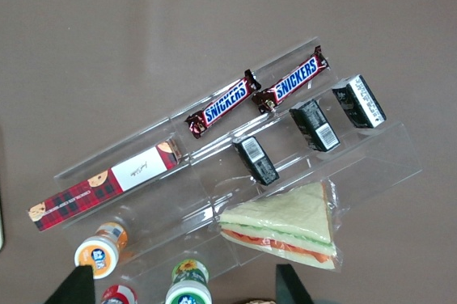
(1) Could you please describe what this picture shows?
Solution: The picture shows an assortment of packaged snacks, including two candy bars, small dark packs, a plaid box, a sandwich and several white containers, arranged on and around a tiered display on a plain surface.
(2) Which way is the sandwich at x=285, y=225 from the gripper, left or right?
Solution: Measured against the claw, the sandwich at x=285, y=225 lies right.
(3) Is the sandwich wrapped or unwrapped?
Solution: Wrapped in clear packaging
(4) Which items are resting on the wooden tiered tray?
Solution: The tiered tray is made of clear plastic, not wood.
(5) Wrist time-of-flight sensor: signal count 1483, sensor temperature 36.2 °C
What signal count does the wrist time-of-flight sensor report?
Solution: 1483
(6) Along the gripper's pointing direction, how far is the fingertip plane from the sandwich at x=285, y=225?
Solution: The along-axis distance from the fingertips to the sandwich at x=285, y=225 works out to 19.2 cm.
